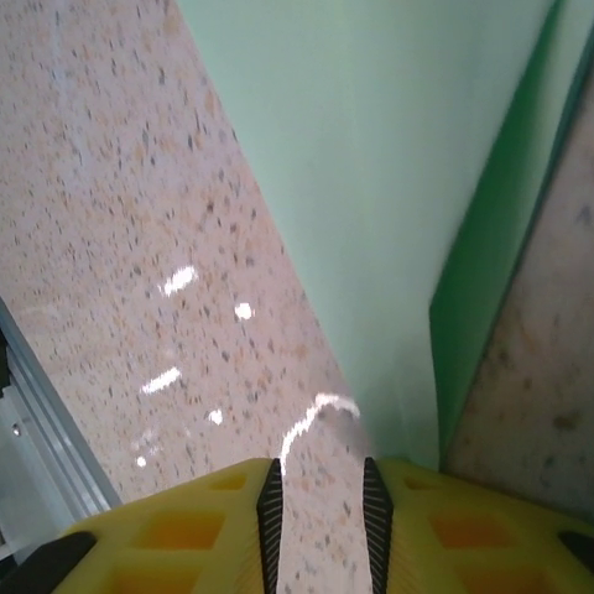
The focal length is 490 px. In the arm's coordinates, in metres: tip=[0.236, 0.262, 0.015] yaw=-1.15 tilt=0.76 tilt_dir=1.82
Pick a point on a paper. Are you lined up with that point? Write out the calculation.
Paper: at (389, 149)
Where the gripper would land if it went straight down: (355, 457)
Error right in the image ≈ 0.007 m
Error up in the image ≈ 0.062 m
Image right, in the arm's axes = (cos(yaw), sin(yaw)) = (cos(-1.15), sin(-1.15)) = (0.408, -0.913)
Image up, in the arm's axes = (-sin(yaw), cos(yaw)) = (0.913, 0.408)
Move = error right × image right + error up × image up = 0.007 × (0.408, -0.913) + 0.062 × (0.913, 0.408) = (0.059, 0.019) m
New position = tip + move = (0.236, 0.262) + (0.059, 0.019) = (0.295, 0.281) m
Length of the move = √(0.059² + 0.019²) = 0.062 m
Lined up (within 0.02 m)? 0.062 ≥ 0.02, so no
